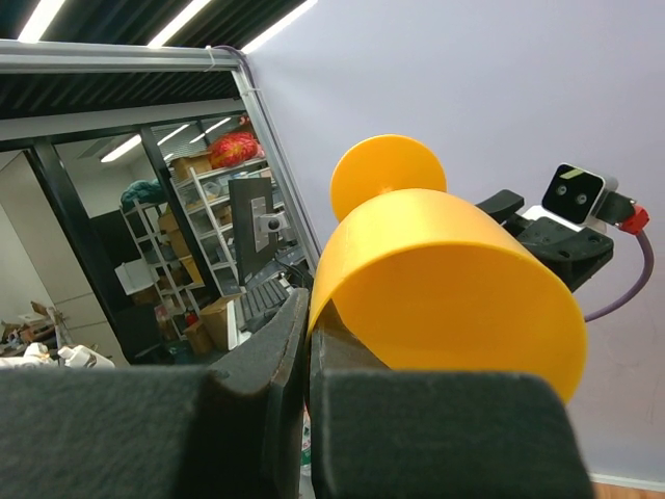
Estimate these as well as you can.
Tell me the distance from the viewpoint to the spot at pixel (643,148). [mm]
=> 533 mm
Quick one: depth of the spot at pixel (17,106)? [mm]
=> 3207 mm
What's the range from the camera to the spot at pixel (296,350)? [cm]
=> 9.0 cm
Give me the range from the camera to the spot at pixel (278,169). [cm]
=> 86.3 cm
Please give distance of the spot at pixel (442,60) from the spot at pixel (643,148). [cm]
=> 30.6 cm
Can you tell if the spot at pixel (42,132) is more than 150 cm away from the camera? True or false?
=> true
